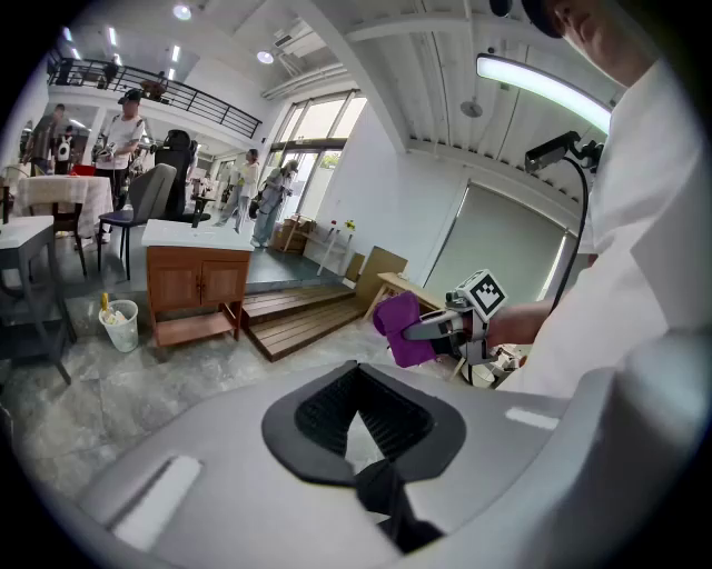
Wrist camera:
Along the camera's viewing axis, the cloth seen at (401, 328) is 0.29 meters out.
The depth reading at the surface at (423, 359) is 0.27 meters.
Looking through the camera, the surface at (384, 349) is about 1.96 meters away.
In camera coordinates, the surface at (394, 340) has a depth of 0.29 meters.
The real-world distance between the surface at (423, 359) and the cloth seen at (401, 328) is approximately 0.07 meters.
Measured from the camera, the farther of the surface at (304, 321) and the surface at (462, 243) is the surface at (462, 243).
